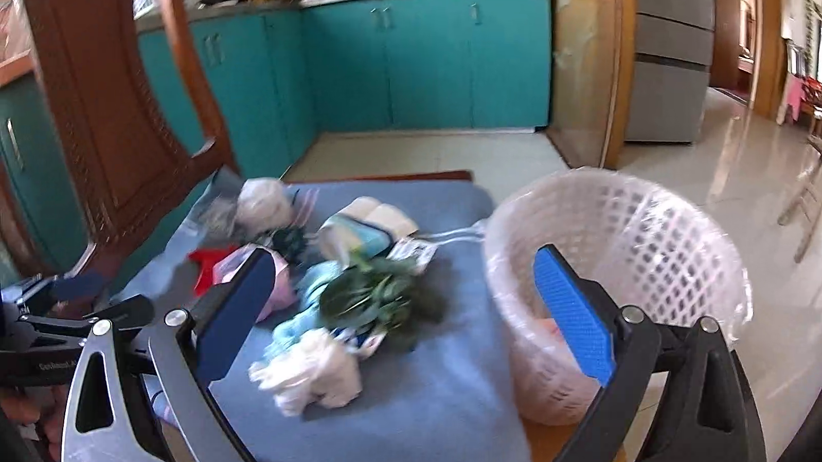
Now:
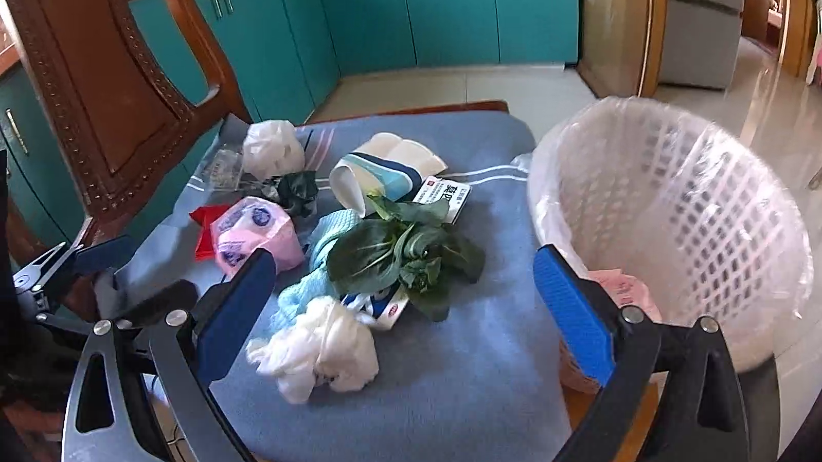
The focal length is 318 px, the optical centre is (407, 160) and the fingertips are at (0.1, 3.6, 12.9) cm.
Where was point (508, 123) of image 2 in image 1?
[472, 191]
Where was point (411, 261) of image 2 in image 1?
[387, 303]
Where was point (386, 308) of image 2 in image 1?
[366, 340]
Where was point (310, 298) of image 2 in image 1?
[304, 331]
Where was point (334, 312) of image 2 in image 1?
[327, 340]
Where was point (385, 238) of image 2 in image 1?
[365, 285]
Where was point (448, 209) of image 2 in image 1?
[417, 264]
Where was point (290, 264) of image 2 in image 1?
[284, 304]
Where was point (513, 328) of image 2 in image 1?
[473, 359]
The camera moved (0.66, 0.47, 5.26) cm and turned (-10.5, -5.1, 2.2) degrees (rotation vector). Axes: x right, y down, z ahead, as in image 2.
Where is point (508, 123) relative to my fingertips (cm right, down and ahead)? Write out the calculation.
Match in image 1: (472, 191)
Lens distortion: small
With the camera's turn undone = (472, 191) rotated by (10.5, 5.1, -2.2) degrees = (502, 129)
Shift in x = 502 - 508 = -6 px, too small to triangulate
Depth ≈ 34.8 cm
Right of the camera ≈ 11.6 cm
Down from the camera ≈ -4.3 cm
Offset = (right, down, depth) - fingertips = (11.6, -4.3, 34.8) - (0.1, 3.6, 12.9) = (11.5, -7.9, 21.9) cm
Would the fingertips close on that exact spot? no
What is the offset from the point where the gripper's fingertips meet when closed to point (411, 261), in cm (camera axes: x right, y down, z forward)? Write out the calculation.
Match in image 1: (387, 303)
Lens distortion: too large to triangulate
Depth ≈ 19.1 cm
Right of the camera ≈ 0.2 cm
Down from the camera ≈ 6.3 cm
Offset = (right, down, depth) - fingertips = (0.2, 6.3, 19.1) - (0.1, 3.6, 12.9) = (0.1, 2.7, 6.2) cm
Would the fingertips close on that exact spot? no
